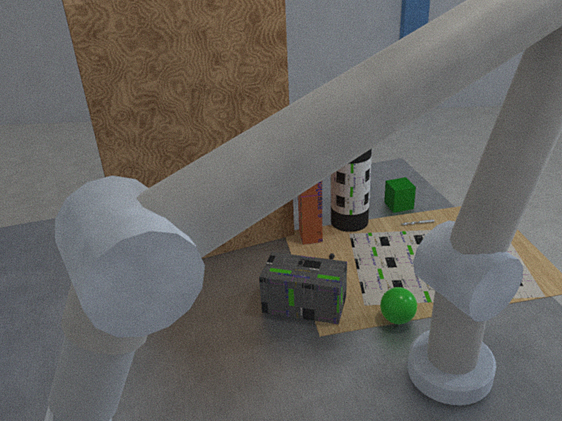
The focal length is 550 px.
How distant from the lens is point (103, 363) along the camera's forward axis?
428mm

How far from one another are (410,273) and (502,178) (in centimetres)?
39.1

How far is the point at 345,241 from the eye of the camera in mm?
1062

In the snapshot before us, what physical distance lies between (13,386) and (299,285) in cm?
43.6

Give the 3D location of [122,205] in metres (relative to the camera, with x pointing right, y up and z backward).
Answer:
(-0.114, 0.003, -0.402)

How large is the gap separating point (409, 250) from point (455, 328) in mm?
343

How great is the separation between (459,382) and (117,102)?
62.9 centimetres

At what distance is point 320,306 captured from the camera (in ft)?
2.81

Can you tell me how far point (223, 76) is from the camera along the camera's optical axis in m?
0.88

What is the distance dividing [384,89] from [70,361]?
328 millimetres

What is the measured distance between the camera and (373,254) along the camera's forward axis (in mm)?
1020

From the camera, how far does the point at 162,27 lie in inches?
31.96

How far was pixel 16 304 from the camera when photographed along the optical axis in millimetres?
950

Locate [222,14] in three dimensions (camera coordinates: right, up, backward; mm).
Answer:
(-87, 295, -834)

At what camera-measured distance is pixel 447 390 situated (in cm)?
71.5

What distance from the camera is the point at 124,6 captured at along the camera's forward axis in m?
0.78

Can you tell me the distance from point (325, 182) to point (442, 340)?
61.2 centimetres

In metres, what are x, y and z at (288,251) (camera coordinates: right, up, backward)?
(0.015, -0.078, -1.043)
